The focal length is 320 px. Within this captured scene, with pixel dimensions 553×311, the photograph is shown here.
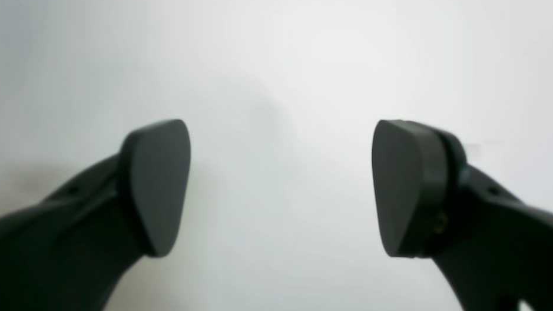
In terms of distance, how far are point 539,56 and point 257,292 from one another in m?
0.23

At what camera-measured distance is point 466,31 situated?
198mm

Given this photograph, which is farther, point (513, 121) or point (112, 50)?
point (112, 50)

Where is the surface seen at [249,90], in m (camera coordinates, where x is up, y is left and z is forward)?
(0.046, 0.019, 0.229)

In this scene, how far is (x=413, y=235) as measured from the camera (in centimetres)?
7.8

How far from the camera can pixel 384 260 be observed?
197 millimetres

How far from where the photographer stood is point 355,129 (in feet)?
0.69

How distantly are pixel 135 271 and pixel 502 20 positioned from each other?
301 millimetres

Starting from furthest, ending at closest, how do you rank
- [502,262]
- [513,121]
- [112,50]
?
[112,50] → [513,121] → [502,262]

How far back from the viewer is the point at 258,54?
230mm

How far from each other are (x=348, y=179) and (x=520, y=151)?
0.338 ft

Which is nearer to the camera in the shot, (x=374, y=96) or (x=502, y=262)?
(x=502, y=262)

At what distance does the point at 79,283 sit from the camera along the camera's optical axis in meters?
0.07

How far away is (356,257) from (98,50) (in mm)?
253

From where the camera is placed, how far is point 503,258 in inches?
2.49

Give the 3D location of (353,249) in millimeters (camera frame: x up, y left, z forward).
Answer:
(-60, -50, 203)

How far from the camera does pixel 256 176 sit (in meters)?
0.22

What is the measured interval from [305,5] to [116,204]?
19.7 cm

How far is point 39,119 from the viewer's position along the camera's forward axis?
0.27m

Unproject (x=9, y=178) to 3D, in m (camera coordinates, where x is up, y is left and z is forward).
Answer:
(-0.020, 0.227, 0.278)

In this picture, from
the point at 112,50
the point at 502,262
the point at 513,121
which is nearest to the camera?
the point at 502,262

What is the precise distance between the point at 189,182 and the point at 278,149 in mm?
69

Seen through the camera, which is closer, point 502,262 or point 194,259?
point 502,262
